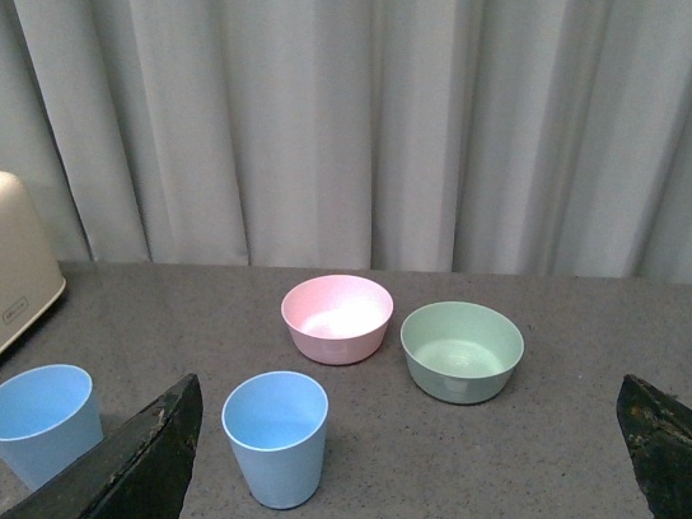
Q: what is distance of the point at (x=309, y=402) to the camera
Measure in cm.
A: 39.9cm
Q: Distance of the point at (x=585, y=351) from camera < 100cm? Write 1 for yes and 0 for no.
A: 1
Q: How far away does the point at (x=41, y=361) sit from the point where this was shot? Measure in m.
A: 0.548m
